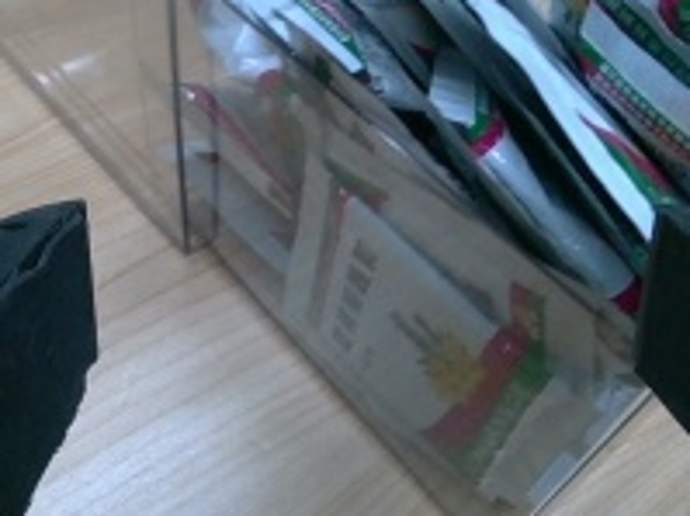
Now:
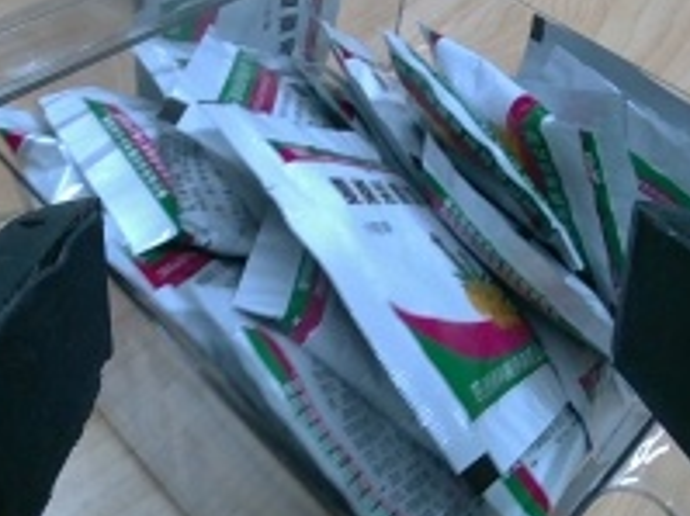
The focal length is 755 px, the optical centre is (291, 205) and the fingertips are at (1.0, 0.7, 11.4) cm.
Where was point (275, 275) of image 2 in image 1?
[461, 93]
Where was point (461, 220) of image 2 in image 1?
[616, 82]
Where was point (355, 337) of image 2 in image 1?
[533, 154]
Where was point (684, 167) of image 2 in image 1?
out of view
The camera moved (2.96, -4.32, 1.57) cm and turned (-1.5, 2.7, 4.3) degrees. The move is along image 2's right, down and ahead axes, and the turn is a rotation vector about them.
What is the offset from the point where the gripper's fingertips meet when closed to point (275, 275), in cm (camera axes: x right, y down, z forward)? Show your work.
Match in image 1: (461, 93)
Lens distortion: small
Without the rotation = (461, 93) rotated by (1.5, -2.7, -4.3) degrees = (415, 63)
Disparity in y = 63 - 275 = -212 px
Pixels from centre = 63 - 205 = -142 px
Depth = (focal length * move down - pixels from centre * move ahead) / disparity = (755 * (-4.32) - (-142) * 1.57) / (-212) = (-3261.6 - (-222.94)) / (-212) = -3038.66 / (-212) = 14.3 cm
Right of the camera = (x - centre x) * depth / focal length = (275 - 291) * 14.3 / 755 = -0.3 cm
Down from the camera = (y - centre y) * depth / focal length = (275 - 205) * 14.3 / 755 = 1.3 cm
From the fingertips = (right, down, depth) - fingertips = (-0.3, 1.3, 14.3) - (1.0, 0.7, 11.4) = (-1.3, 0.6, 2.9) cm
Between the fingers? no
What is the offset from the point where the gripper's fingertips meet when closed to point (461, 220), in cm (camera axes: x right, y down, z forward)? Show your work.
Match in image 1: (616, 82)
Lens distortion: small
Without the rotation = (616, 82) rotated by (1.5, -2.7, -4.3) degrees = (566, 42)
Disparity in y = 42 - 220 = -178 px
Pixels from centre = 42 - 205 = -163 px
Depth = (focal length * move down - pixels from centre * move ahead) / disparity = (755 * (-4.32) - (-163) * 1.57) / (-178) = (-3261.6 - (-255.91)) / (-178) = -3005.69 / (-178) = 16.9 cm
Right of the camera = (x - centre x) * depth / focal length = (461 - 291) * 16.9 / 755 = 3.8 cm
Down from the camera = (y - centre y) * depth / focal length = (220 - 205) * 16.9 / 755 = 0.3 cm
From the fingertips = (right, down, depth) - fingertips = (3.8, 0.3, 16.9) - (1.0, 0.7, 11.4) = (2.8, -0.4, 5.5) cm
Between the fingers? no
